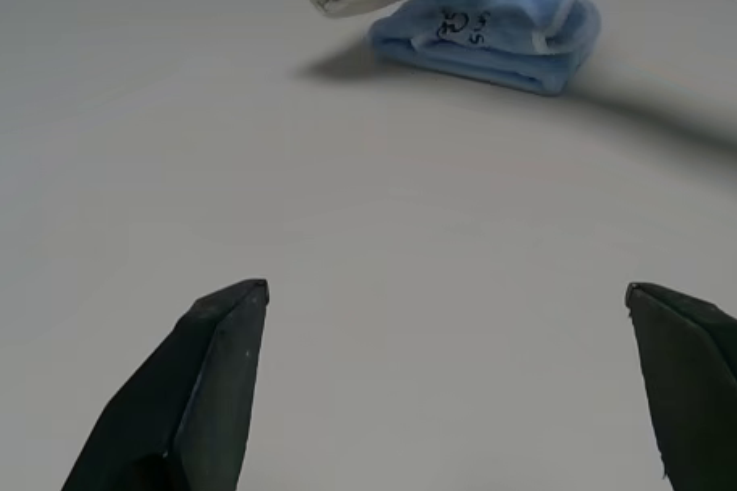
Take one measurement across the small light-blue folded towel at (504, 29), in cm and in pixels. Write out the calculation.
True size ≈ 14.9 cm
Endpoints: (402, 7), (591, 49)
Size in the image = sqrt((591 - 402)^2 + (49 - 7)^2) = 194 px
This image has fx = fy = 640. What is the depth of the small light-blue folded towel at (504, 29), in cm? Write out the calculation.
Distance from the camera = focal length * true size / size in the image = 640 * 14.9 / 194 = 49.2 cm
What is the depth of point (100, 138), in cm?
46.5
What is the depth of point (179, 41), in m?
0.622
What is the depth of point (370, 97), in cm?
49.9
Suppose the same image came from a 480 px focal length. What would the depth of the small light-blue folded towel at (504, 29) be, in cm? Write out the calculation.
Distance from the camera = focal length * true size / size in the image = 480 * 14.9 / 194 = 36.9 cm
